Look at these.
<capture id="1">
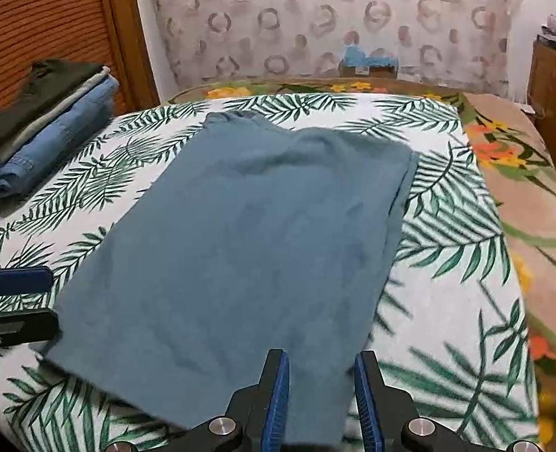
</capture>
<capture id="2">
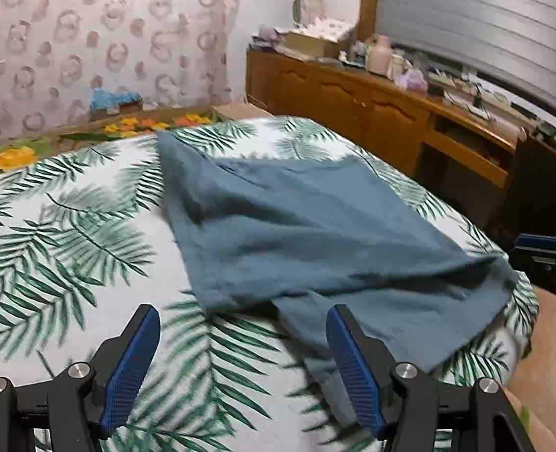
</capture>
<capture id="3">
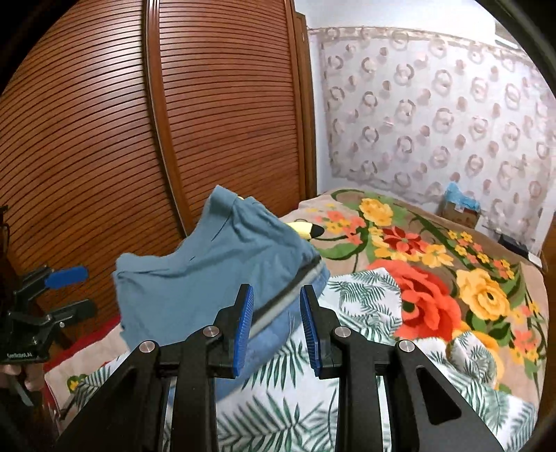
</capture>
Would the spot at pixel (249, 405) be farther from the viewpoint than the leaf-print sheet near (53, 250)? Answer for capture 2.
no
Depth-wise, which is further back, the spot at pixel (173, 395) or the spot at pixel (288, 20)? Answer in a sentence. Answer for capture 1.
My answer is the spot at pixel (288, 20).
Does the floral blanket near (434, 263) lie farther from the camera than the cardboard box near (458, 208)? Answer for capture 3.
no
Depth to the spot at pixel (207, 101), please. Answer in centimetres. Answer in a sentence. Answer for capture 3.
It's 66.8 centimeters away.
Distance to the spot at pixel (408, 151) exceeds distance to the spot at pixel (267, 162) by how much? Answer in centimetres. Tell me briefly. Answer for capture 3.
44.8 centimeters.
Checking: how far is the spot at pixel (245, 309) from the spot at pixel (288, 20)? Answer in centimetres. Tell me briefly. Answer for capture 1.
Roughly 214.9 centimeters in a straight line.
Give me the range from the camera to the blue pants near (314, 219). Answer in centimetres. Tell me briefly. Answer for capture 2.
25.0 centimeters or so.
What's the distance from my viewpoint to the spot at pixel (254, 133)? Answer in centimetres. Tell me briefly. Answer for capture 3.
Approximately 88.7 centimeters.
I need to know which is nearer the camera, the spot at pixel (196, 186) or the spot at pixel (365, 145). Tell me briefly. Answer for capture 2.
Closer: the spot at pixel (196, 186)
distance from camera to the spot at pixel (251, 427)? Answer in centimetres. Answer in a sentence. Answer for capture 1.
That's 7.8 centimeters.
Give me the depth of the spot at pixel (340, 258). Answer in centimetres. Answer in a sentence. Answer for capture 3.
The depth is 79.3 centimeters.
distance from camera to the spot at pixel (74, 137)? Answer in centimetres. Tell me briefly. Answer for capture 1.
Estimated at 44.7 centimeters.
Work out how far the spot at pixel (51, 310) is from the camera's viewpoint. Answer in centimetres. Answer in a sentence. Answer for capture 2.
It's roughly 15.4 centimeters from the lens.
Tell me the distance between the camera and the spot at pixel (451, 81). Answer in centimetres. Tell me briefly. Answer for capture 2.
Around 131.8 centimeters.
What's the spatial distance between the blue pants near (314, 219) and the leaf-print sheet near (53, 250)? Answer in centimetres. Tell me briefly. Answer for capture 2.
approx 21.8 centimeters
